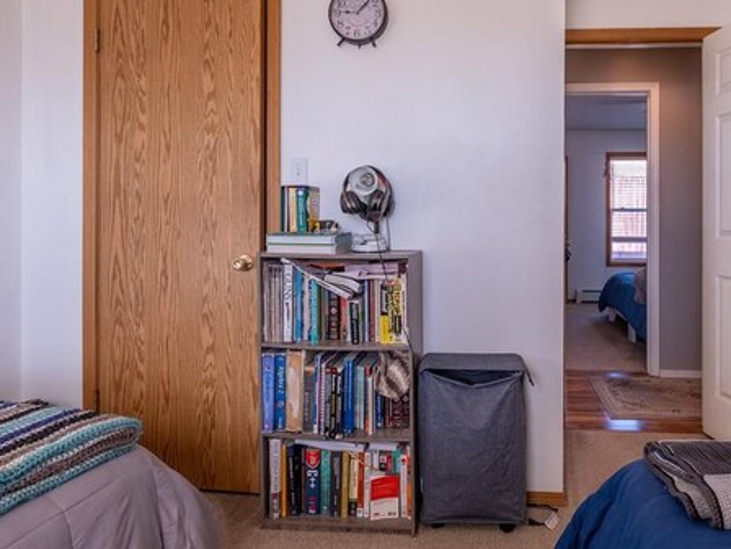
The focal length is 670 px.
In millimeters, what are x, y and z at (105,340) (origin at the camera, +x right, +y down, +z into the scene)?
(-1071, 271, 2699)

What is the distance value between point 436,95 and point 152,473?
1.74 metres

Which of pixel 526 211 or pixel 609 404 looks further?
pixel 609 404

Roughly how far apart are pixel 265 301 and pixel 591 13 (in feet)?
7.17

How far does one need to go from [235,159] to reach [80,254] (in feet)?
2.52

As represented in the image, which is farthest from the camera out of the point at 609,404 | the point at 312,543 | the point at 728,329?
the point at 609,404

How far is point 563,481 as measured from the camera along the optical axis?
2.62 meters

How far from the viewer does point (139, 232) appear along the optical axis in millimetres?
2650

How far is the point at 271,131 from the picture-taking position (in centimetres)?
261

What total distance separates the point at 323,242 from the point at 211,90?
827 millimetres

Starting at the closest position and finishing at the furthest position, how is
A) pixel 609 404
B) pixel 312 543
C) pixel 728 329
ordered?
pixel 312 543
pixel 728 329
pixel 609 404

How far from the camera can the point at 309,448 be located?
239cm

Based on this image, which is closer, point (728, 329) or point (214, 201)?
point (214, 201)

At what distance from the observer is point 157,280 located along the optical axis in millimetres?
2650

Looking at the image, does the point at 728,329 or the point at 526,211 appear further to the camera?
the point at 728,329

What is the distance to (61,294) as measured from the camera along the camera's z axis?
2722 mm

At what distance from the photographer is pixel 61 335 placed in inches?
108

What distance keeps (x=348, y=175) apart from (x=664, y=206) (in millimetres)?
3270

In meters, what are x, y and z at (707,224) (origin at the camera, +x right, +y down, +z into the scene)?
(1.69, -0.25, 3.39)

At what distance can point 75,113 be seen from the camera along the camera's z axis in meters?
2.69

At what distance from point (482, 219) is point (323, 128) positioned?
0.71m

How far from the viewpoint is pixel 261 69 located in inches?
102

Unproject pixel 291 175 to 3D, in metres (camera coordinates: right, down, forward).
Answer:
(-0.30, -0.39, 2.63)
